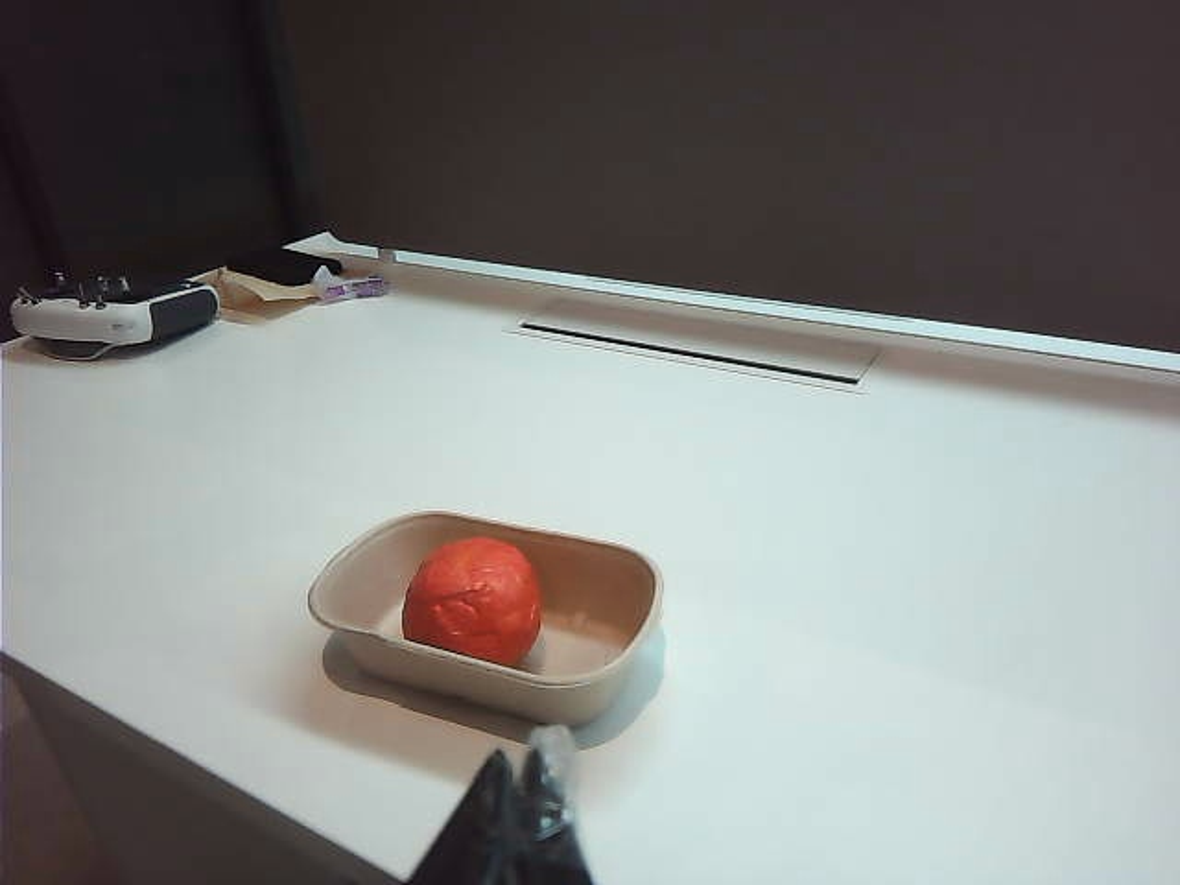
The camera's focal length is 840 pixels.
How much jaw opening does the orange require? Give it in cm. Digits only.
7
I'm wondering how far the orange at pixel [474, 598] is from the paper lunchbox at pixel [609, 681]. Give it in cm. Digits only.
8
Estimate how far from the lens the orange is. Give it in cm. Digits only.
42
